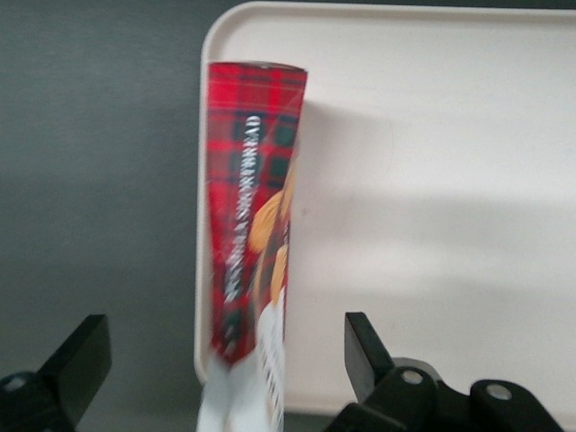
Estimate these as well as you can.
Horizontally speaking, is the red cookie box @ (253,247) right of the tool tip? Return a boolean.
True
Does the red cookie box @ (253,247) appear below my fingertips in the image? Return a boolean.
False
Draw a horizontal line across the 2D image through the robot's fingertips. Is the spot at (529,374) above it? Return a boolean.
False
